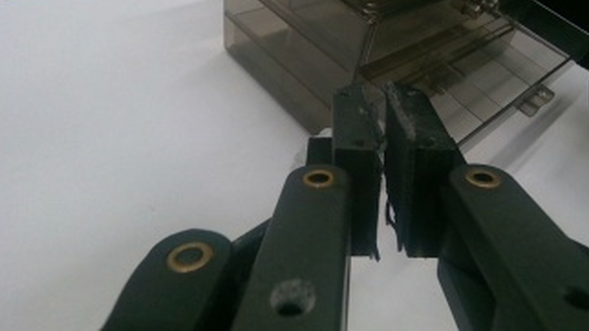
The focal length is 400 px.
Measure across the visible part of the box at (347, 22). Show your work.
Real span ≈ 28.2 cm
Opposite edges: (225, 22), (564, 22)
Apparent span = 564 - 225 = 339 px
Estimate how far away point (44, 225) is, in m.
0.197
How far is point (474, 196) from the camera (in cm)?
6.8
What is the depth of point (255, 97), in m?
0.288
